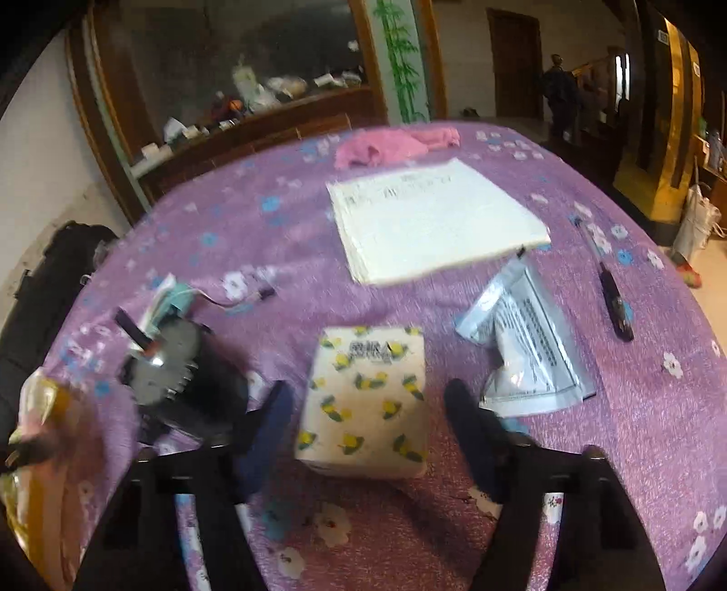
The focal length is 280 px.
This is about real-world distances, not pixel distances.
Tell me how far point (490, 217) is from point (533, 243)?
0.148 feet

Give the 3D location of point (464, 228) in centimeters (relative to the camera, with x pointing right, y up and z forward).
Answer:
(7.6, 6.5, 20.7)

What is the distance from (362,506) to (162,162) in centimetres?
144.9

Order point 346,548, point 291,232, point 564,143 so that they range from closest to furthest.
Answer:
point 346,548
point 291,232
point 564,143

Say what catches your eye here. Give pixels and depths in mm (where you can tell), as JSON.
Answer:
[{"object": "dark pen", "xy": [612, 296]}, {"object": "pink cloth", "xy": [390, 144], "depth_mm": 341}, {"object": "silver foil pouch", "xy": [526, 353], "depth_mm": 113}, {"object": "white notebook", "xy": [431, 217], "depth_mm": 224}, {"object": "metal gear", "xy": [176, 368], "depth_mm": 100}]

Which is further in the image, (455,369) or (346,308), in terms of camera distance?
(346,308)

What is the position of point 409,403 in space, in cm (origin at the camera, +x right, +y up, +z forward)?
(1.6, -3.6, 10.4)

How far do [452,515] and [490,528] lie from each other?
0.02 m

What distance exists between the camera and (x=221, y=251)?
0.26 metres

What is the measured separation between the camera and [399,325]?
0.16m

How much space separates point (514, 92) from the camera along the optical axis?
109.11 inches

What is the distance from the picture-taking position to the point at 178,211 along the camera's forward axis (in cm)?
41.0

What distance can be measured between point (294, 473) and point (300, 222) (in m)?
0.22

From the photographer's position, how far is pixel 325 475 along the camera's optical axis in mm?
109

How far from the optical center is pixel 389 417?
0.10m

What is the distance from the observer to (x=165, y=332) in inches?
4.48

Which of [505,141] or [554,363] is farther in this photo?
[505,141]

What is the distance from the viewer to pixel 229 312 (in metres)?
0.19
